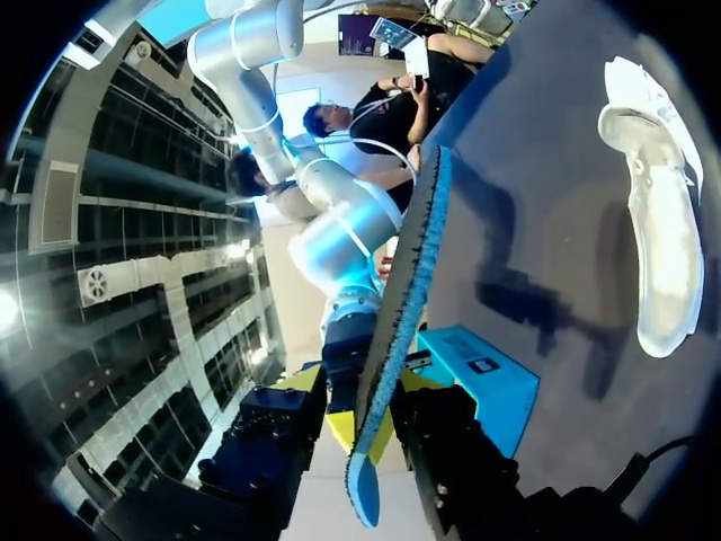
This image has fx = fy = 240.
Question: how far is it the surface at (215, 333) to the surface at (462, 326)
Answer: 511.1 cm

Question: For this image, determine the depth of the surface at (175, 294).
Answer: 336.8 cm

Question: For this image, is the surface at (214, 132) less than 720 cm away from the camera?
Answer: yes

